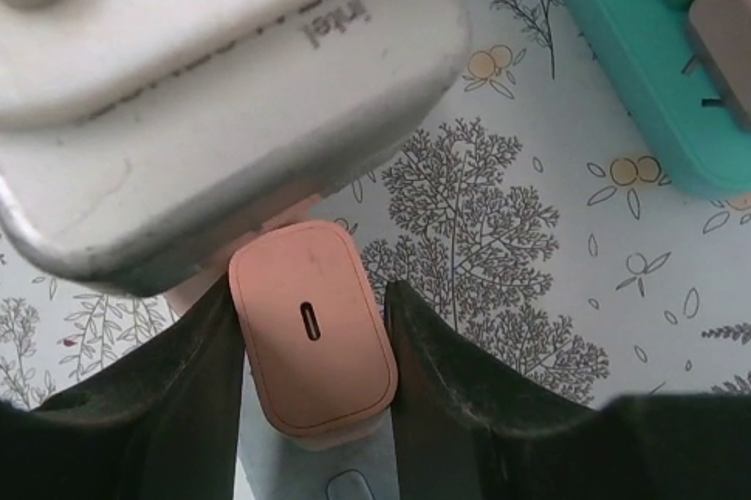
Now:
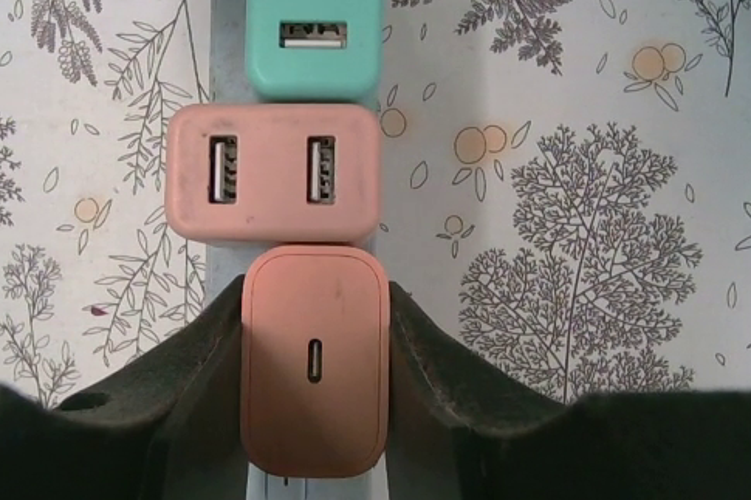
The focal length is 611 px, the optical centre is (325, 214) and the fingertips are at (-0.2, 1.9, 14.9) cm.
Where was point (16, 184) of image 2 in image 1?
out of view
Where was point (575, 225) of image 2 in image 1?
[442, 208]
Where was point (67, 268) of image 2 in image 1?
[43, 311]
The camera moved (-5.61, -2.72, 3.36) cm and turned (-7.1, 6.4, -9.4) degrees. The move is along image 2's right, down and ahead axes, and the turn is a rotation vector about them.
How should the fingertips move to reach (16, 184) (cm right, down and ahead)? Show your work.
Same point in image 1: out of view, so can't triangulate
Estimated depth ~ 18.6 cm
Right of the camera = (x - centre x) * depth / focal length = (16 - 325) * 18.6 / 611 = -9.4 cm
Down from the camera = (y - centre y) * depth / focal length = (184 - 214) * 18.6 / 611 = -0.9 cm
Offset = (right, down, depth) - fingertips = (-9.4, -0.9, 18.6) - (-0.2, 1.9, 14.9) = (-9.2, -2.8, 3.7) cm
Between the fingers? no
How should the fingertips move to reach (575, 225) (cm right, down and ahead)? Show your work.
Same point in image 1: (442, 208)
Lens distortion: small
Corrected for the turn = (442, 208) rotated by (7.1, -6.4, 9.4) degrees = (379, 146)
Parallax in x = 379 - 575 = -196 px
Pixels from centre = 379 - 325 = 54 px
Depth = (focal length * move right - pixels from centre * move ahead) / parallax = (611 * (-5.61) - 54 * 3.36) / (-196) = (-3427.71 - 181.44) / (-196) = -3609.15 / (-196) = 18.4 cm
Right of the camera = (x - centre x) * depth / focal length = (575 - 325) * 18.4 / 611 = 7.5 cm
Down from the camera = (y - centre y) * depth / focal length = (225 - 214) * 18.4 / 611 = 0.3 cm
Offset = (right, down, depth) - fingertips = (7.5, 0.3, 18.4) - (-0.2, 1.9, 14.9) = (7.7, -1.6, 3.5) cm
Between the fingers? no
